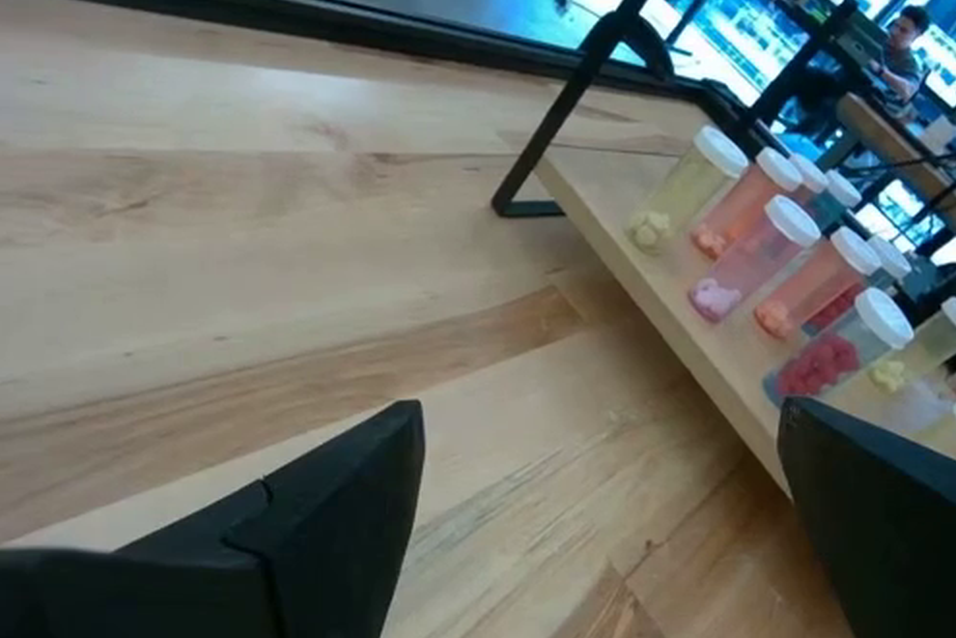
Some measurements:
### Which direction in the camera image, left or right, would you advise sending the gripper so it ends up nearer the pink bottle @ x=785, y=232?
right

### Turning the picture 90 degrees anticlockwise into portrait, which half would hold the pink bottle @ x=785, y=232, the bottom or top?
top

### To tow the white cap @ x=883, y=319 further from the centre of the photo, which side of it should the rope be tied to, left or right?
right

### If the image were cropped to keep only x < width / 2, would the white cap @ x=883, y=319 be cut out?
yes

